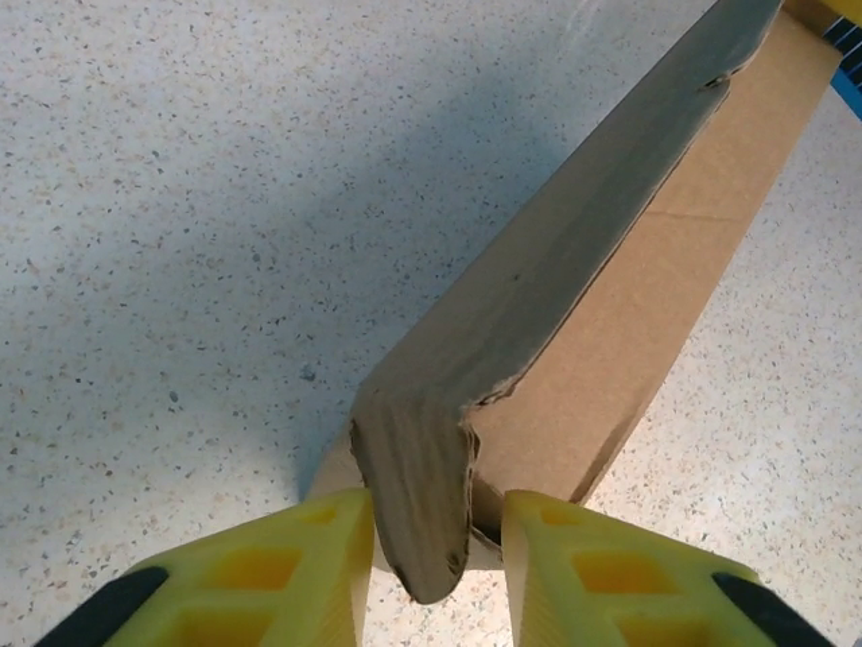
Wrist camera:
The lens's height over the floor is 27 cm.
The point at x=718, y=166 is 16 cm above the floor.
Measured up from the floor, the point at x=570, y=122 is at 0 cm.
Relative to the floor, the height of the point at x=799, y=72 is 16 cm.
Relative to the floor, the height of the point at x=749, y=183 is 16 cm.
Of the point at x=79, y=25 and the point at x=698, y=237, the point at x=698, y=237 is higher.
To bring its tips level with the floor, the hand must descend 17 cm.
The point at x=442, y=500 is 17 cm above the floor.
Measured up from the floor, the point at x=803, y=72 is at 16 cm.
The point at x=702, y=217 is 16 cm above the floor.
